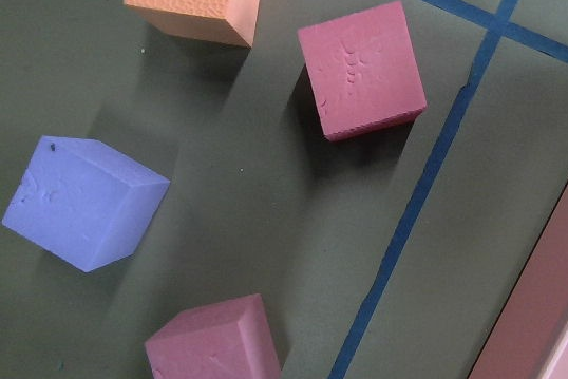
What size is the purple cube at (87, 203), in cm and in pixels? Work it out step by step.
Physical span ~ 8.0 cm
Endpoints: (25, 171), (143, 233)
Span in pixels = sqrt((143 - 25)**2 + (233 - 171)**2) = 133 px
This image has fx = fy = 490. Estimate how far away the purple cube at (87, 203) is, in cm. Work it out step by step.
Depth = focal length * physical span / span in pixels = 490 * 8.0 / 133 = 29.5 cm
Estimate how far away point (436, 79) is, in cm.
32.5
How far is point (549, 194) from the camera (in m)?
0.327
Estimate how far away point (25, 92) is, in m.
0.340
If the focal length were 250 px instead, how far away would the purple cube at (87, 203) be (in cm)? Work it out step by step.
Depth = focal length * physical span / span in pixels = 250 * 8.0 / 133 = 15.0 cm
